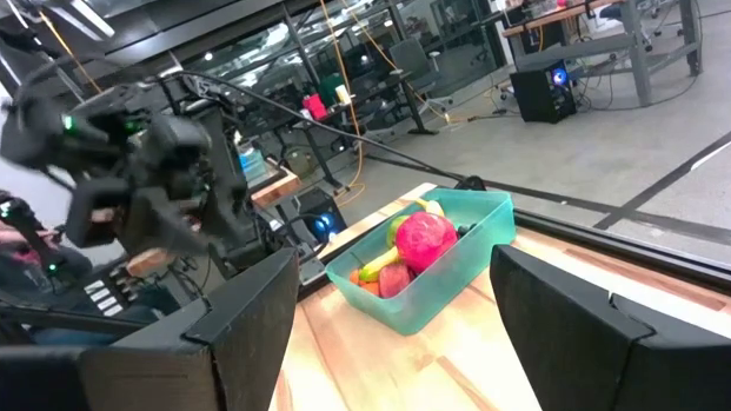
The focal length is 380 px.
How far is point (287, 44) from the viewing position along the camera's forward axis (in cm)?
462.2

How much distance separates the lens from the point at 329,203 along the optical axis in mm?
2481

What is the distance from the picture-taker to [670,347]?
2.13 inches

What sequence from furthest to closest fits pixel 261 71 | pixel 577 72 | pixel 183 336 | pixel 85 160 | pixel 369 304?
pixel 261 71 → pixel 577 72 → pixel 369 304 → pixel 85 160 → pixel 183 336

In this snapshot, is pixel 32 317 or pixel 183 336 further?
pixel 32 317

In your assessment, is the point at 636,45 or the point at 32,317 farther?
the point at 636,45

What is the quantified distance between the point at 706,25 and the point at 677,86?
1.593 metres

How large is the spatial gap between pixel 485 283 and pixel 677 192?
1891 millimetres

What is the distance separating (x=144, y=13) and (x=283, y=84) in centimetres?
170.9

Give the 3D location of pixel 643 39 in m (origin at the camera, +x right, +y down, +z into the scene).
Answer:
(1.995, -1.192, 2.702)

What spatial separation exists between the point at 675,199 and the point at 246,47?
4.444 m

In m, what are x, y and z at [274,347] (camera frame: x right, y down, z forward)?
(-0.021, 0.032, 0.087)

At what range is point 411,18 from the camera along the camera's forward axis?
4759 millimetres

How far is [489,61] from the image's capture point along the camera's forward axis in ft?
16.647

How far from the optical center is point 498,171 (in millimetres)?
2938

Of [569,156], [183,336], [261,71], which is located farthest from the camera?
[261,71]

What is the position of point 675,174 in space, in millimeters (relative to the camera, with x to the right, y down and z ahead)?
(1609, -159, 1962)

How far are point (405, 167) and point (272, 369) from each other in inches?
153.47

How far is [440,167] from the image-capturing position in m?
3.522

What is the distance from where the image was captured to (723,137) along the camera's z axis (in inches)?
81.25

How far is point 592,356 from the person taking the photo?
2.63 inches

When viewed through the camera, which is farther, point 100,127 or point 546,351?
point 100,127

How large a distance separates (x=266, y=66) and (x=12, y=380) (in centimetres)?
504.8
